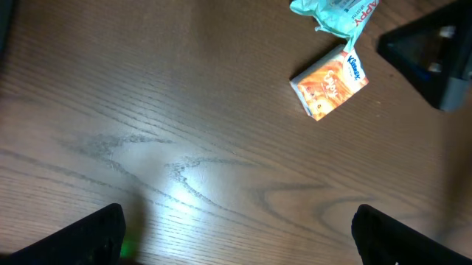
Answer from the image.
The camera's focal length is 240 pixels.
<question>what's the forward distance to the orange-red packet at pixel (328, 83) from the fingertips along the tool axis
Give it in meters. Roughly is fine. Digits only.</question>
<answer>0.18</answer>
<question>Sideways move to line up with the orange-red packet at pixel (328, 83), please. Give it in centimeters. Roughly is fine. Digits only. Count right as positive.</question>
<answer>10</answer>
